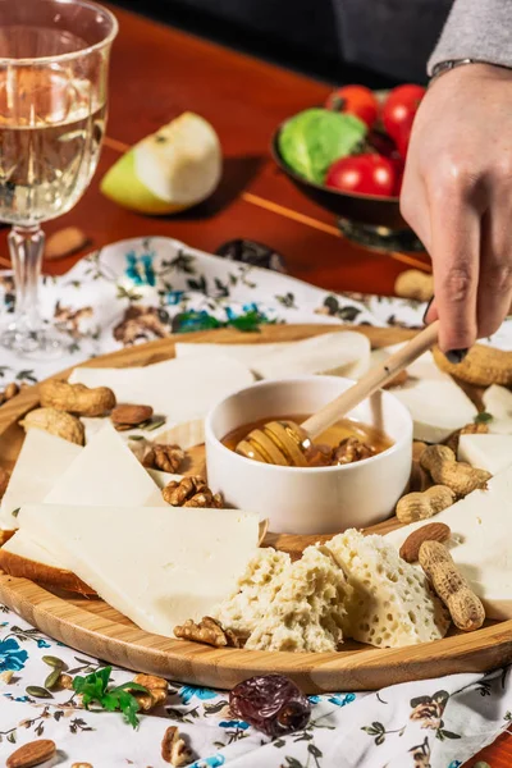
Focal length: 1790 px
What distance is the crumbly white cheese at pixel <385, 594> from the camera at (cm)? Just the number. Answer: 65.0
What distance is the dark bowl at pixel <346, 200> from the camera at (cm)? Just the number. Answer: 96.4
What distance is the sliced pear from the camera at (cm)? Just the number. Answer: 103.2
